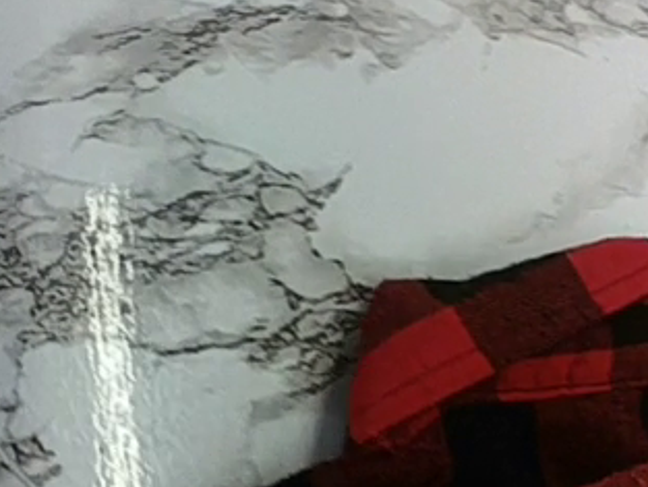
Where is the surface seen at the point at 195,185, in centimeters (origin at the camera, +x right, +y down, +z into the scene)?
(-3.3, -1.5, 17.7)

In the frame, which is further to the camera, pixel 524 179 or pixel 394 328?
pixel 524 179

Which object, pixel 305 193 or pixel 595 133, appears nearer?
pixel 305 193

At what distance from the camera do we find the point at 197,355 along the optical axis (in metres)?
0.166

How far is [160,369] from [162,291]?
0.019 metres

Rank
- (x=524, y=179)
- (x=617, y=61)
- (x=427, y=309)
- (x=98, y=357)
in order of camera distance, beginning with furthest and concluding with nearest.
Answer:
(x=617, y=61)
(x=524, y=179)
(x=427, y=309)
(x=98, y=357)

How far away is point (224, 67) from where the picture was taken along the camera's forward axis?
0.618ft

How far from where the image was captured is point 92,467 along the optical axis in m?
0.150

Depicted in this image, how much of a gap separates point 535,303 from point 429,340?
3.1cm

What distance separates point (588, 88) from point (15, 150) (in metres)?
0.197

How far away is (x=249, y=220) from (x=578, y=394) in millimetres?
98

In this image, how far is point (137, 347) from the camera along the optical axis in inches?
6.35

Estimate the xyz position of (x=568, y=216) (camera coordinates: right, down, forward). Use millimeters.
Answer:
(82, -10, 225)

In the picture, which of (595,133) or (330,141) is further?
(595,133)

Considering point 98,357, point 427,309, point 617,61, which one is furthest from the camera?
point 617,61

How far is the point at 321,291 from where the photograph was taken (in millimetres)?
183

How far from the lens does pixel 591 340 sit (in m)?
0.179

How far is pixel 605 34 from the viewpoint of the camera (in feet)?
0.847

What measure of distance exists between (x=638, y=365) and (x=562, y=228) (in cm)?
6.0

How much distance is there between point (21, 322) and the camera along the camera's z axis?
0.499ft

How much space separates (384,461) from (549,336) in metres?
0.054

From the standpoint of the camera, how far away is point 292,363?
175 millimetres

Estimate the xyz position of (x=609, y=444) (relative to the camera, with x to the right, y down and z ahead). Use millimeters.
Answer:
(75, 52, 168)
